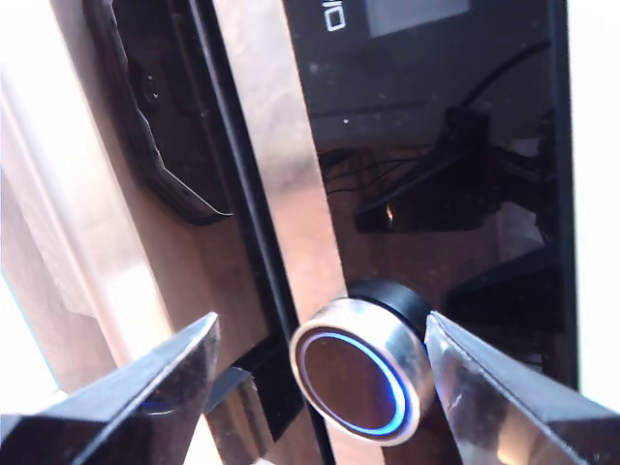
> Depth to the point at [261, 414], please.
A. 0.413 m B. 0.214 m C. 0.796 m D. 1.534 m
B
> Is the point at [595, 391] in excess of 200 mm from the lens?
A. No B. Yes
A
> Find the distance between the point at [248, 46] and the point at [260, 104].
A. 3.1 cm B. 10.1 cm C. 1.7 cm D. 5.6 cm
C
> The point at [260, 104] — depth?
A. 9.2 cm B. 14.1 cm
B
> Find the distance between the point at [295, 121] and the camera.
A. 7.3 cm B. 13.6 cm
B
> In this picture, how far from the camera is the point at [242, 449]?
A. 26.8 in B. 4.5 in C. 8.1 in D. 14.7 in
C
